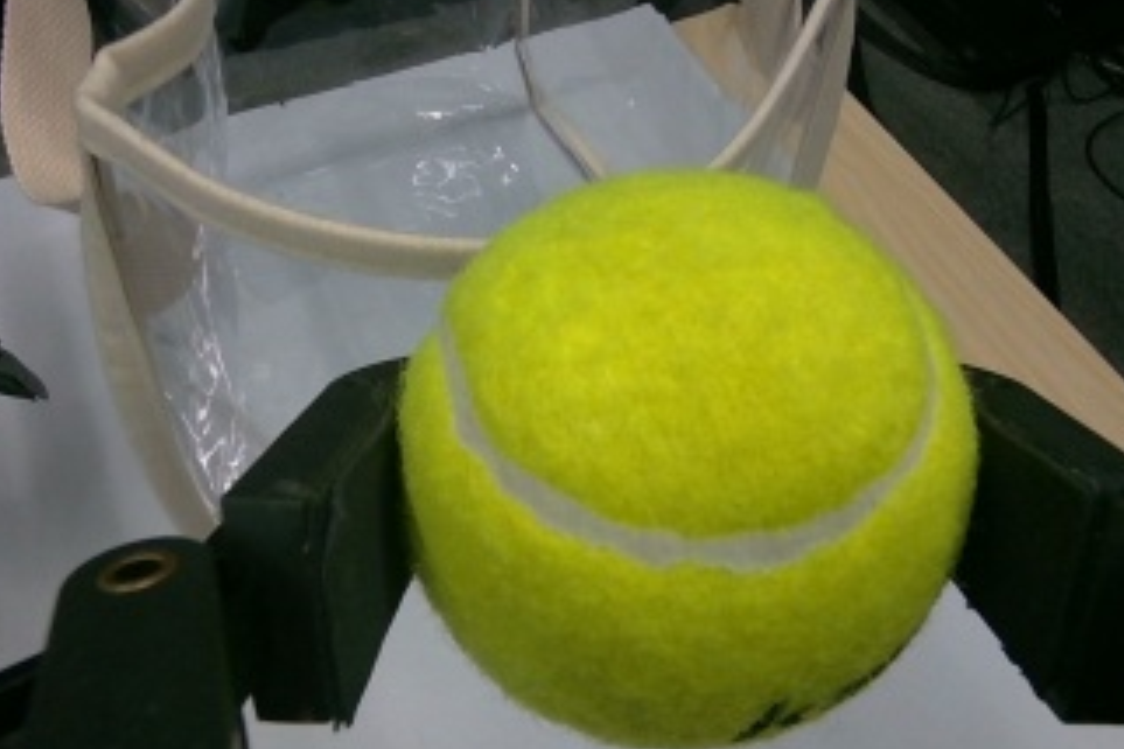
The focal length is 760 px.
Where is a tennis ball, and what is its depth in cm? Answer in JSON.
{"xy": [691, 442], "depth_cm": 6.7}
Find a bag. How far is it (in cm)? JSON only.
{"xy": [292, 110], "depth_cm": 42.4}
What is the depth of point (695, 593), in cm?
6.5
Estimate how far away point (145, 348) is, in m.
0.18
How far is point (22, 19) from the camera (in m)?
0.23
